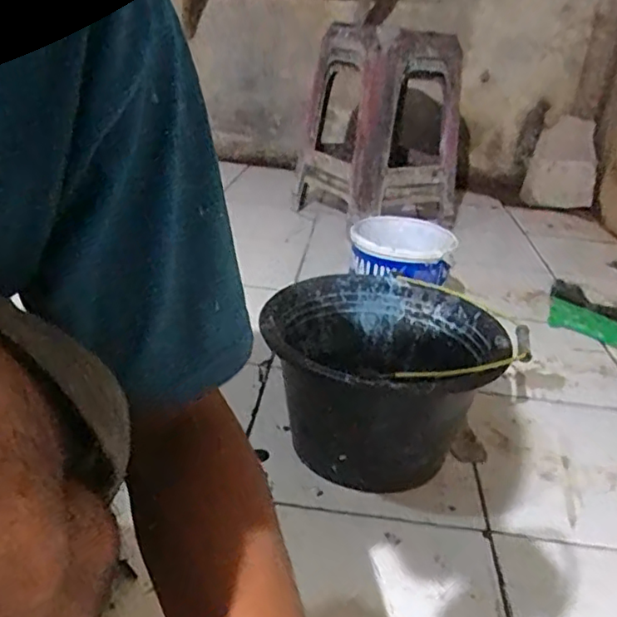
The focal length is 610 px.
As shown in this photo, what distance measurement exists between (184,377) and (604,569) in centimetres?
57.0

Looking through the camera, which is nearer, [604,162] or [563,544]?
[563,544]

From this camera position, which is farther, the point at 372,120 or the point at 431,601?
the point at 372,120

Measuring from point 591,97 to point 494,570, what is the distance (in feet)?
7.020

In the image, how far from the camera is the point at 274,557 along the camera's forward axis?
0.333m

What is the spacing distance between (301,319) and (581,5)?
7.012 ft

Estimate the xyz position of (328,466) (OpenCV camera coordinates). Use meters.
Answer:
(0.026, 0.201, 0.777)

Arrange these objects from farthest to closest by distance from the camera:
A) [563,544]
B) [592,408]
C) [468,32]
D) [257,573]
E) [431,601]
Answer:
[468,32], [592,408], [563,544], [431,601], [257,573]

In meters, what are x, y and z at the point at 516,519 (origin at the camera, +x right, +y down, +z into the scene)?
(0.253, 0.256, 0.742)

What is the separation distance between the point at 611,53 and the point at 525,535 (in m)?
2.108

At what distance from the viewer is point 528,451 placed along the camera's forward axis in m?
0.833

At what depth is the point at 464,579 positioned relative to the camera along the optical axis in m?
0.627

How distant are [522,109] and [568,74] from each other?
7.66 inches

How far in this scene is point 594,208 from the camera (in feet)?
7.419

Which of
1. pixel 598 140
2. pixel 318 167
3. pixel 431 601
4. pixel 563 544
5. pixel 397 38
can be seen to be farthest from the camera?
pixel 598 140

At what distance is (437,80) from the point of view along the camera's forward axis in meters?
1.572

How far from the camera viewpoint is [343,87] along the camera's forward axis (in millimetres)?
2312

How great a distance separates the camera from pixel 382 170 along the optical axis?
1565 mm

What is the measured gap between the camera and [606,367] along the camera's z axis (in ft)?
3.623

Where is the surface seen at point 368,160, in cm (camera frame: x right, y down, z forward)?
(15.2, -37.4, 153.7)

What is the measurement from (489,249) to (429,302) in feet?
2.513

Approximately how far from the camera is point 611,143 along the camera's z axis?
2.227m

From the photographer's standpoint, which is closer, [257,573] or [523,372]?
[257,573]
